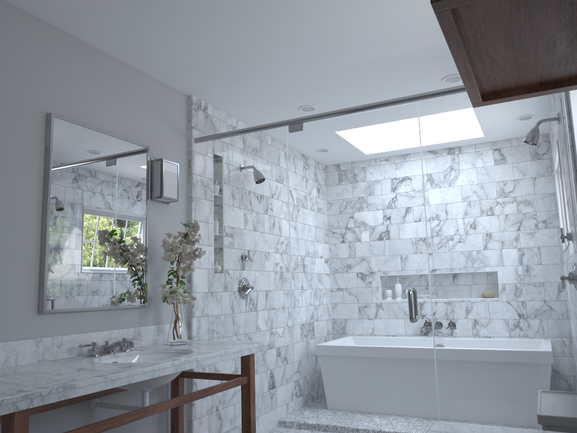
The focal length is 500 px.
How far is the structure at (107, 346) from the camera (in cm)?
258.1
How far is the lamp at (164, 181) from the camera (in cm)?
316.3
